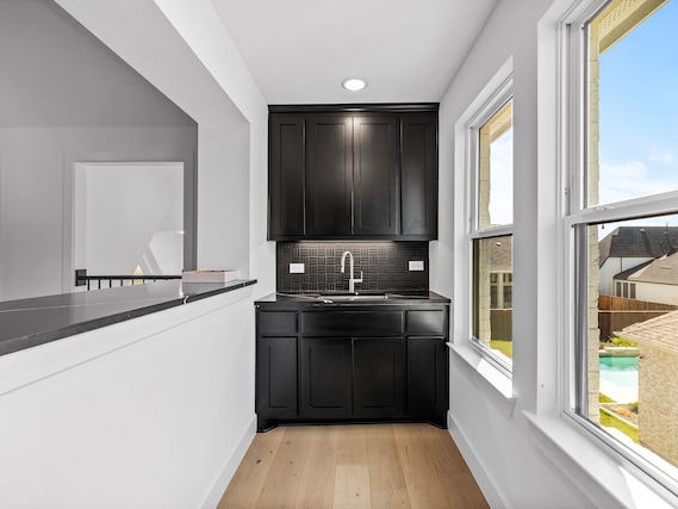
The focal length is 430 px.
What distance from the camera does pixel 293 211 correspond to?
11.8 feet

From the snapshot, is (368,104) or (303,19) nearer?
(303,19)

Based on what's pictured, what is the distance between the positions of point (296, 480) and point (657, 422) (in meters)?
1.94

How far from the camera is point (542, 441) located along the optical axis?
1.57 metres

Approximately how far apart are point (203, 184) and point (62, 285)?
1.77 m

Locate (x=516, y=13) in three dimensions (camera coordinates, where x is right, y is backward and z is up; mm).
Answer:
(788, -1897, 1067)

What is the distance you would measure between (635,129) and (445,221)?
2120 millimetres

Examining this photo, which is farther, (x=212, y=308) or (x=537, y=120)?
(x=212, y=308)

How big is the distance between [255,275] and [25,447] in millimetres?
2260

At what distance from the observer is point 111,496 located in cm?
127

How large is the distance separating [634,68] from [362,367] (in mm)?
2536

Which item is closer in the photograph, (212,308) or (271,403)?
(212,308)

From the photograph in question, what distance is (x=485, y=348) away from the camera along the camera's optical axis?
269cm

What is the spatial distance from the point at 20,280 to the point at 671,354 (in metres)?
4.45

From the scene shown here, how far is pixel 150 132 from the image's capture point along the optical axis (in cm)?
373

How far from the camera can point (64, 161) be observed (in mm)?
3769

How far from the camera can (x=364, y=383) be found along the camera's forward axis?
3.25 metres

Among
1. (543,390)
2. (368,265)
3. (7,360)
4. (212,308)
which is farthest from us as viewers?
(368,265)

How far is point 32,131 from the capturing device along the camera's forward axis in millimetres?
3769

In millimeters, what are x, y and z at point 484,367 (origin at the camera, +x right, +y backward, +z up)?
(829, -2441, -644)

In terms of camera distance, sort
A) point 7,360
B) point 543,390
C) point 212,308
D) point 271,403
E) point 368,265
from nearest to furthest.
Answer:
point 7,360, point 543,390, point 212,308, point 271,403, point 368,265

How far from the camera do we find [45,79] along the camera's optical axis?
3.52 metres

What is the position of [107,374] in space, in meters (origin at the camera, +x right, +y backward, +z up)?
(-0.66, -1.27, -0.34)
